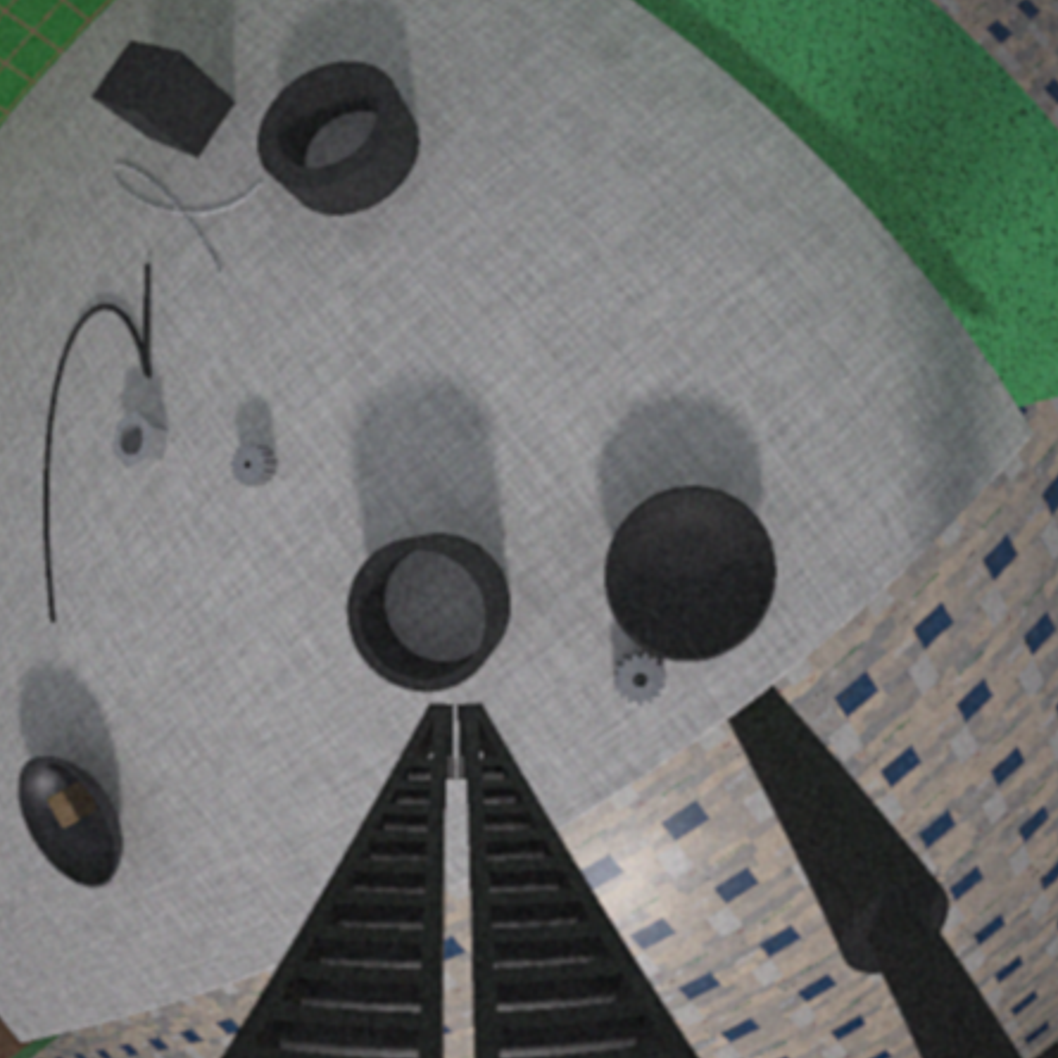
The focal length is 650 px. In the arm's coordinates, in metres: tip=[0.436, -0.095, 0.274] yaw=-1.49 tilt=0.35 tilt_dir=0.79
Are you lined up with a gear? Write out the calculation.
Gear: pixel (633, 685)
Where the gripper would land: (546, 590)
Error right in the picture ≈ 0.056 m
Error up in the picture ≈ -0.058 m
Picture right, in the arm's axes = (cos(yaw), sin(yaw)) = (cos(-1.49), sin(-1.49)) = (0.081, -0.997)
Picture up, in the arm's axes = (-sin(yaw), cos(yaw)) = (0.997, 0.081)
Move = error right × picture right + error up × picture up = 0.056 × (0.081, -0.997) + (-0.058) × (0.997, 0.081) = (-0.053, -0.061) m
Target = tip + move = (0.436, -0.095) + (-0.053, -0.061) = (0.383, -0.156) m
Length of the move = √((-0.053)² + (-0.061)²) = 0.081 m
Lined up (within 0.02 m)? 0.081 ≥ 0.02, so no
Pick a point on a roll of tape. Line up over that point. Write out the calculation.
Roll of tape: pixel (391, 645)
Where the gripper would land: (546, 590)
Error right in the picture ≈ -0.095 m
Error up in the picture ≈ -0.035 m
Picture right, in the arm's axes = (cos(yaw), sin(yaw)) = (cos(-1.49), sin(-1.49)) = (0.081, -0.997)
Picture up, in the arm's axes = (-sin(yaw), cos(yaw)) = (0.997, 0.081)
Move = error right × picture right + error up × picture up = -0.095 × (0.081, -0.997) + (-0.035) × (0.997, 0.081) = (-0.043, 0.092) m
Target = tip + move = (0.436, -0.095) + (-0.043, 0.092) = (0.393, -0.003) m
Length of the move = √((-0.043)² + 0.092²) = 0.102 m
Lined up to begin with (within 0.02 m)? 0.102 ≥ 0.02, so no
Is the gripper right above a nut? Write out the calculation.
Nut: pixel (129, 441)
Where the gripper would land: (546, 590)
Error right in the picture ≈ -0.316 m
Error up in the picture ≈ 0.106 m
Picture right, in the arm's axes = (cos(yaw), sin(yaw)) = (cos(-1.49), sin(-1.49)) = (0.081, -0.997)
Picture up, in the arm's axes = (-sin(yaw), cos(yaw)) = (0.997, 0.081)
Move = error right × picture right + error up × picture up = -0.316 × (0.081, -0.997) + 0.106 × (0.997, 0.081) = (0.080, 0.324) m
Target = tip + move = (0.436, -0.095) + (0.080, 0.324) = (0.516, 0.229) m
Length of the move = √(0.080² + 0.324²) = 0.334 m
Lined up (within 0.02 m)? 0.334 ≥ 0.02, so no
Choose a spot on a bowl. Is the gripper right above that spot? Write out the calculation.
Bowl: pixel (690, 574)
Where the gripper would land: (546, 590)
Error right in the picture ≈ 0.090 m
Error up in the picture ≈ 0.009 m
Picture right, in the arm's axes = (cos(yaw), sin(yaw)) = (cos(-1.49), sin(-1.49)) = (0.081, -0.997)
Picture up, in the arm's axes = (-sin(yaw), cos(yaw)) = (0.997, 0.081)
Move = error right × picture right + error up × picture up = 0.090 × (0.081, -0.997) + 0.009 × (0.997, 0.081) = (0.016, -0.089) m
Target = tip + move = (0.436, -0.095) + (0.016, -0.089) = (0.452, -0.184) m
Length of the move = √(0.016² + (-0.089)²) = 0.090 m
Lined up (within 0.02 m)? 0.090 ≥ 0.02, so no
